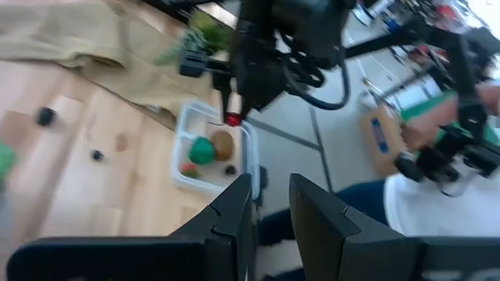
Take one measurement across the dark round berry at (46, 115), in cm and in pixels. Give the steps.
Real size ≈ 2.7 cm
Edge pixels: (42, 126), (49, 108)
Size in the image = √((49 - 42)² + (126 - 108)²) = 19 px
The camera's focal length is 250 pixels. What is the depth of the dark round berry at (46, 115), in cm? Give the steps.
Distance = focal length × real size / size in the image = 250 × 2.7 / 19 = 35.5 cm
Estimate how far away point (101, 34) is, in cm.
49.0
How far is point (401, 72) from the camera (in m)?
4.947
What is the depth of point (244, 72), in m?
0.292
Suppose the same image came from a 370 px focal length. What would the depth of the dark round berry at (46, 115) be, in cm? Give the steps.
Distance = focal length × real size / size in the image = 370 × 2.7 / 19 = 52.6 cm
